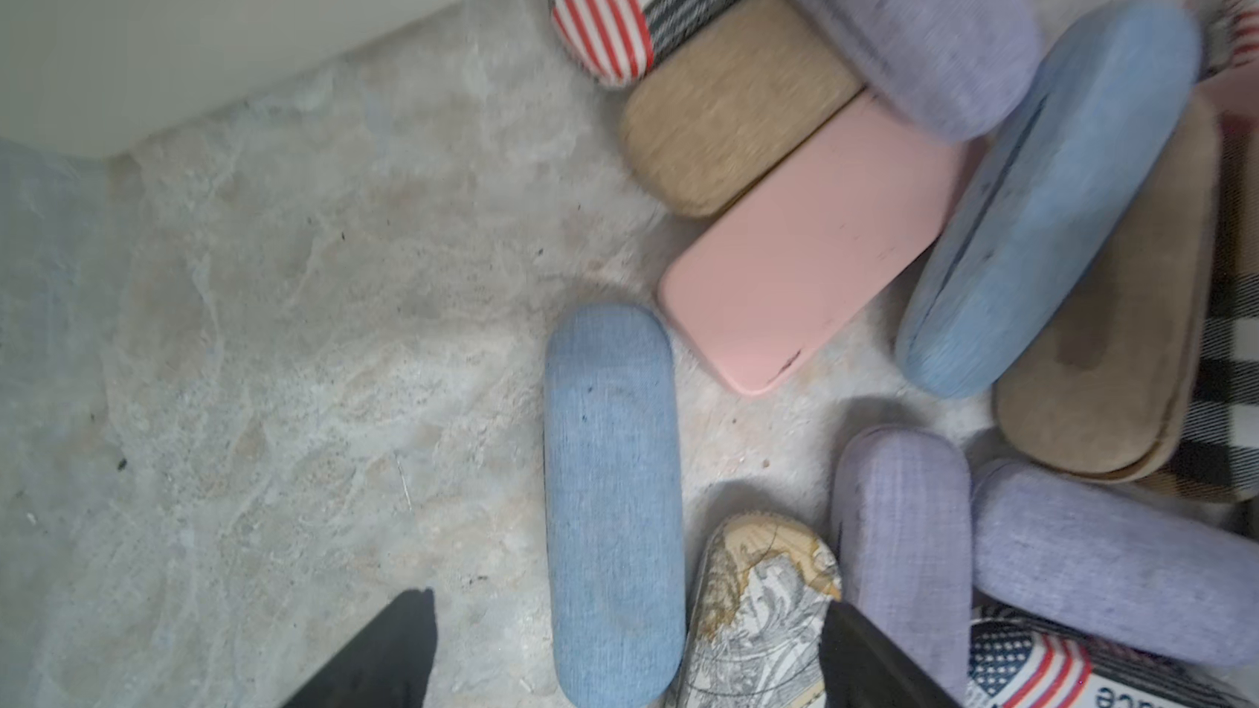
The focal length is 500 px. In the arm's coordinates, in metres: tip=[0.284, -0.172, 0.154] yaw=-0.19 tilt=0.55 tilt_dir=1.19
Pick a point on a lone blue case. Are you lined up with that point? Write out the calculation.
Lone blue case: pixel (611, 473)
Spot straight below the gripper: (603, 474)
Error right in the picture ≈ 0.003 m
Error up in the picture ≈ 0.001 m
Picture right, in the arm's axes = (cos(yaw), sin(yaw)) = (cos(-0.19), sin(-0.19)) = (0.982, -0.189)
Picture up, in the arm's axes = (-sin(yaw), cos(yaw)) = (0.189, 0.982)
Move = error right × picture right + error up × picture up = 0.003 × (0.982, -0.189) + 0.001 × (0.189, 0.982) = (0.003, 0.000) m
Goal = tip + move = (0.284, -0.172) + (0.003, 0.000) = (0.287, -0.172) m
Distance to move = √(0.003² + 0.000²) = 0.003 m
Lined up (within 0.02 m)? 0.003 < 0.02, so yes
